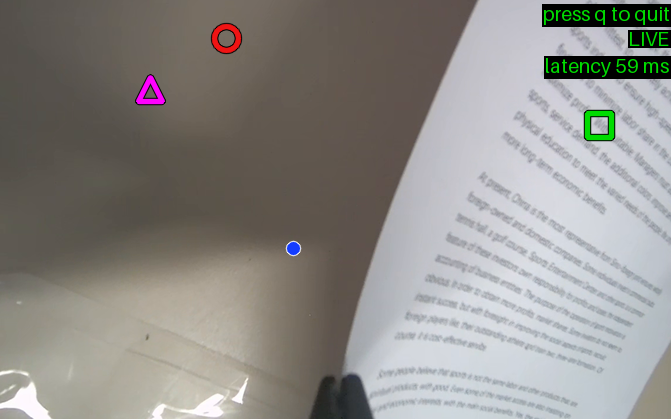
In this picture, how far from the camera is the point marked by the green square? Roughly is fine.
About 120 millimetres

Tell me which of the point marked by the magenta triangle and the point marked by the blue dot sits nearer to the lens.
The point marked by the magenta triangle

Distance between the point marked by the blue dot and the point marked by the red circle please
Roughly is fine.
About 74 millimetres

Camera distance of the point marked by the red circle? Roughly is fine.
About 131 millimetres

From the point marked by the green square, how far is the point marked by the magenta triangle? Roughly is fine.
About 142 millimetres

